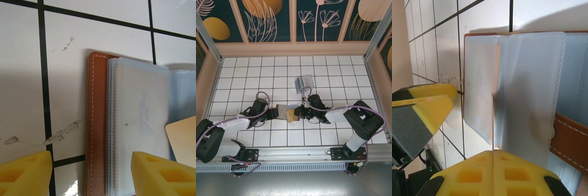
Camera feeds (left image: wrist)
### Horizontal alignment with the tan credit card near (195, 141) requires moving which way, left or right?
Right.

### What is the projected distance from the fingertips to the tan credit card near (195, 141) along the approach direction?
It's 3.1 cm.

